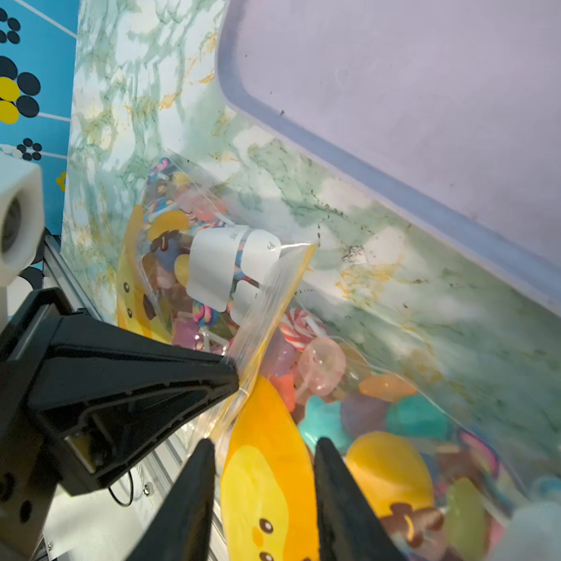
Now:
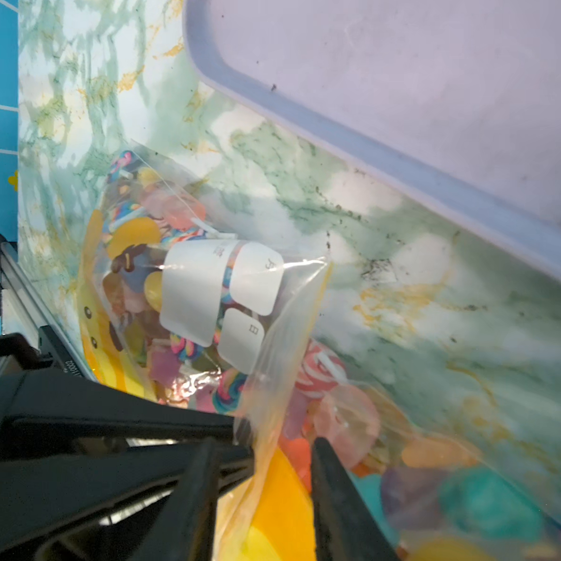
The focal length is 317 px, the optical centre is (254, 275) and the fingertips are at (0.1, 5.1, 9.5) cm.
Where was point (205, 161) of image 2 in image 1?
[227, 168]
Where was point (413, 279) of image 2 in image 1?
[378, 260]
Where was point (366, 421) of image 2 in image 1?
[335, 361]
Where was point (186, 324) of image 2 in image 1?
[206, 290]
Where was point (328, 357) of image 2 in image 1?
[313, 321]
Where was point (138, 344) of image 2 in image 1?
[165, 316]
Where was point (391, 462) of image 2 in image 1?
[351, 391]
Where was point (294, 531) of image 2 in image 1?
[276, 437]
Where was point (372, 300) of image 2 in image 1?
[349, 277]
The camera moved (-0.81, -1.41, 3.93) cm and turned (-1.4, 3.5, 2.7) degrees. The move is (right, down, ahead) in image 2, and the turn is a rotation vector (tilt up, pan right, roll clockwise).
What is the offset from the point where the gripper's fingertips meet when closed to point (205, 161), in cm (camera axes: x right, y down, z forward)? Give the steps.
Same point in image 1: (227, 168)
Lens distortion: small
Without the rotation = (227, 168) rotated by (1.4, -3.5, -2.7) degrees = (202, 160)
Disparity in x = 202 - 205 = -3 px, too small to triangulate
Depth ≈ 17.9 cm
Right of the camera ≈ -2.8 cm
Down from the camera ≈ -6.0 cm
From the fingertips = (right, down, depth) - fingertips = (-2.8, -6.0, 17.9) - (0.1, 5.1, 9.5) = (-2.9, -11.1, 8.4) cm
If I closed now, would that point be between the fingertips? no
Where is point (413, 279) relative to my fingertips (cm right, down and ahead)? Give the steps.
Same point in image 1: (378, 260)
Lens distortion: small
Without the rotation = (378, 260) rotated by (1.4, -3.5, -2.7) degrees = (355, 247)
Disparity in x = 355 - 413 = -58 px
Pixels from centre = 355 - 254 = 101 px
Depth = (focal length * move right - pixels from centre * move ahead) / disparity = (317 * (-0.81) - 101 * 3.93) / (-58) = (-256.77 - 396.93) / (-58) = -653.7 / (-58) = 11.3 cm
Right of the camera = (x - centre x) * depth / focal length = (413 - 254) * 11.3 / 317 = 5.7 cm
Down from the camera = (y - centre y) * depth / focal length = (279 - 275) * 11.3 / 317 = 0.1 cm
From the fingertips = (right, down, depth) - fingertips = (5.7, 0.1, 11.3) - (0.1, 5.1, 9.5) = (5.6, -5.0, 1.8) cm
If I closed now, would that point be between the fingertips? no
